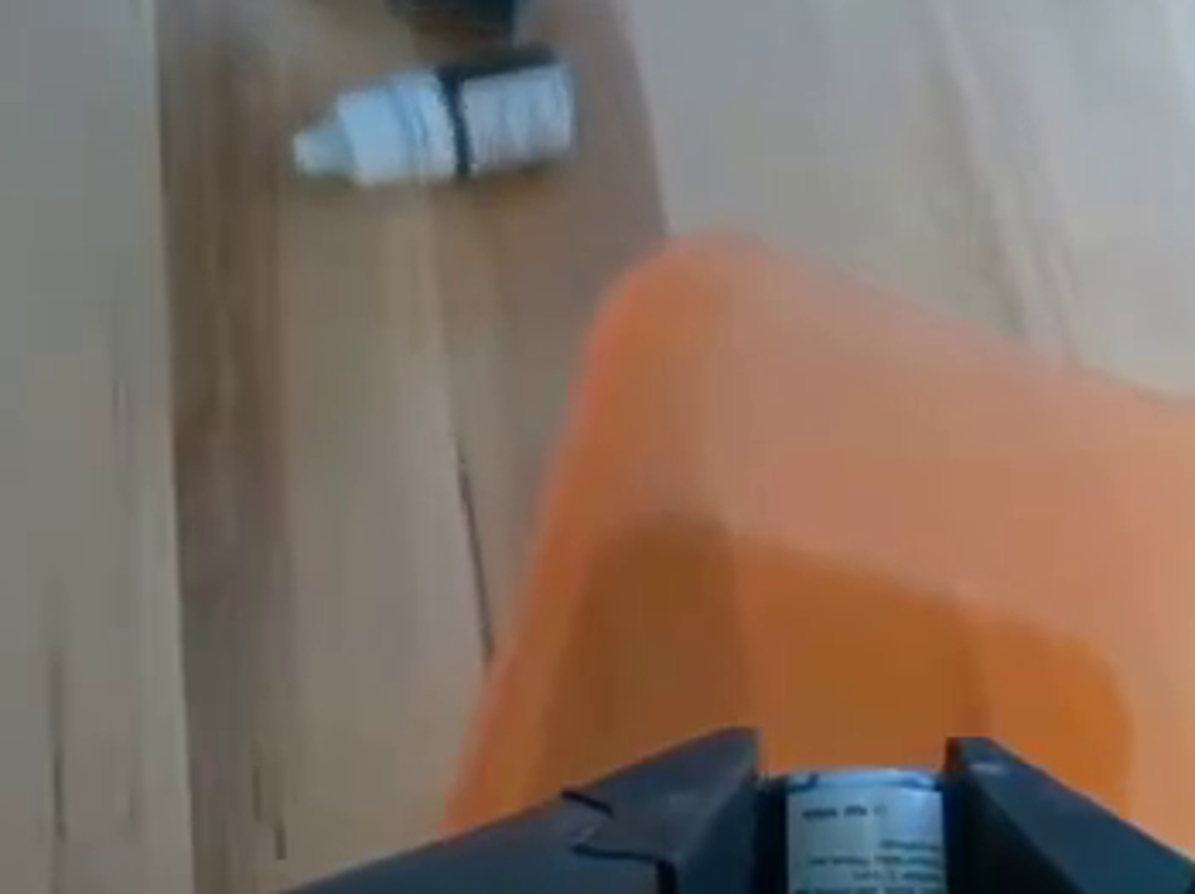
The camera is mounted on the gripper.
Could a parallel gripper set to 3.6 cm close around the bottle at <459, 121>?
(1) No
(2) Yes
2
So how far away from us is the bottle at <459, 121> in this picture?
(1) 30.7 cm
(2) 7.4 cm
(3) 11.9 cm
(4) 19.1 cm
4
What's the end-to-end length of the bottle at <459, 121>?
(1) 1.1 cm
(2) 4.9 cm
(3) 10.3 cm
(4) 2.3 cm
2
